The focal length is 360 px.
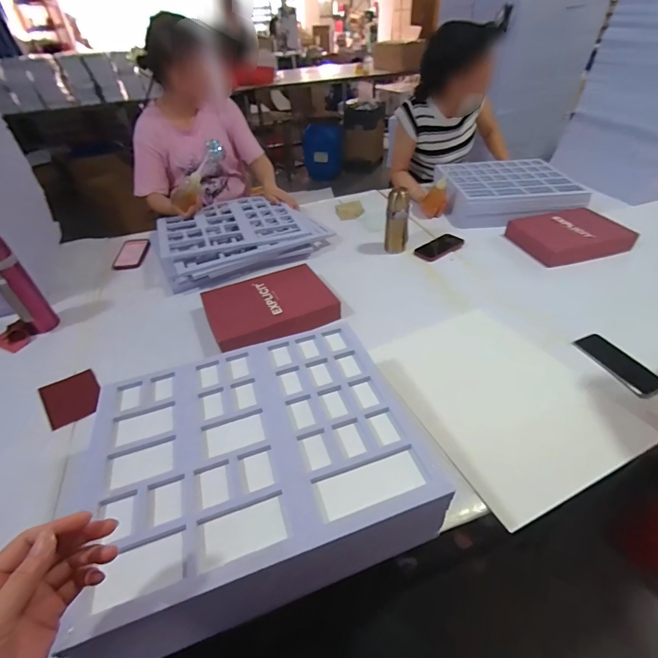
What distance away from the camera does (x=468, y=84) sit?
132.2 cm

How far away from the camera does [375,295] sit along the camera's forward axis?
0.97 m

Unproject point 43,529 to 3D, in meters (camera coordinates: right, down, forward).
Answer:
(-0.226, 0.159, 0.282)

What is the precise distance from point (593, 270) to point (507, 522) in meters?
0.88

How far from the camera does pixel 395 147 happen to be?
1.52m

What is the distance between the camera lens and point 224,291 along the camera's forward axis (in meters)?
0.94

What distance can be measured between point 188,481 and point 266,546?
0.444 feet

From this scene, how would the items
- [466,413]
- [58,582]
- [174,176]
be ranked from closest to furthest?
[58,582] → [466,413] → [174,176]

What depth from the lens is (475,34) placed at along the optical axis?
3.875 feet

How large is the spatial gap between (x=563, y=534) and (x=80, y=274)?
62.72 inches

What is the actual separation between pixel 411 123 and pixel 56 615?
5.342 feet

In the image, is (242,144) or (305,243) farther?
(242,144)

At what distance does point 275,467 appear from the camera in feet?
1.50

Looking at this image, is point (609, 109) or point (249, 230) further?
point (609, 109)

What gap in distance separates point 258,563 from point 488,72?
1647mm

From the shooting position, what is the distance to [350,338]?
650 millimetres

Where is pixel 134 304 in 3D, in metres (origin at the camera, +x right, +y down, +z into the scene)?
(-0.603, -0.077, 1.106)

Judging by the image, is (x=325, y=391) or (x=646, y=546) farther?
(x=646, y=546)

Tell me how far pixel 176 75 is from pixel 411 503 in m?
1.54

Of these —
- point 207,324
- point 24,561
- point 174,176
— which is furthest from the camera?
point 174,176

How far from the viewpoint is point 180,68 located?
126.6 cm

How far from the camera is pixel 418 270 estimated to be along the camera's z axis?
1.01 metres

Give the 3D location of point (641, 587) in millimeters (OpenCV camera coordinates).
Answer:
(851, 704, 972)
